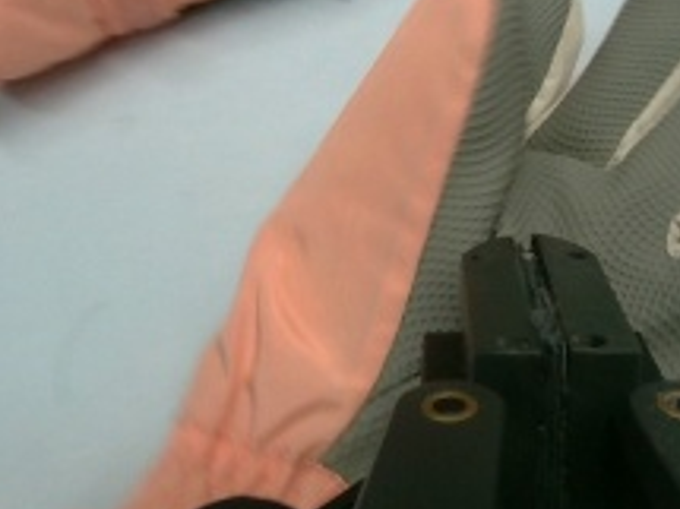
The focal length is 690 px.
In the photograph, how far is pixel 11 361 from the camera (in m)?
0.19

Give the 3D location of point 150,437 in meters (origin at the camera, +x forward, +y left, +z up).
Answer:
(0.173, 0.044, -0.044)

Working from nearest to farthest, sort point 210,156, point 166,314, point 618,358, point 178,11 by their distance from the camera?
point 618,358, point 166,314, point 210,156, point 178,11

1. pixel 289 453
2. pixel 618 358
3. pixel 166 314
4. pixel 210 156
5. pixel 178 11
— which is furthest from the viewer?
pixel 178 11

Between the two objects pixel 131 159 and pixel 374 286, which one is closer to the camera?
pixel 374 286

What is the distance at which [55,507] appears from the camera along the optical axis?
0.554 ft

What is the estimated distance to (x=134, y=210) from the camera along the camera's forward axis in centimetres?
21.0

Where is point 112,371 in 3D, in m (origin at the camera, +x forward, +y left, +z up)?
(0.185, 0.056, -0.029)

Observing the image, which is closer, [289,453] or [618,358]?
[618,358]

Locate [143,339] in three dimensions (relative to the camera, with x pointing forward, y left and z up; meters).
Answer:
(0.187, 0.049, -0.022)

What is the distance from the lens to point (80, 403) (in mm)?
182

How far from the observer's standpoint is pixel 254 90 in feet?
0.74

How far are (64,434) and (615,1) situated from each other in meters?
0.20

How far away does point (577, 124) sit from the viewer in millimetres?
155

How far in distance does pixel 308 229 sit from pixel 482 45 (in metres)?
0.06

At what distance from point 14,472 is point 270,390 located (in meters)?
0.07

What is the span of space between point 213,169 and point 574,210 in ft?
0.37

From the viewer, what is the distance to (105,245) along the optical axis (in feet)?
0.68

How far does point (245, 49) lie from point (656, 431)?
0.20 meters

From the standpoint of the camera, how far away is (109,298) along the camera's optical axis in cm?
19.6

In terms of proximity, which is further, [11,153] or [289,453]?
[11,153]

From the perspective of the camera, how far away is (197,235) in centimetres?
20.1

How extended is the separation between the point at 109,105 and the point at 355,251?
0.12 m
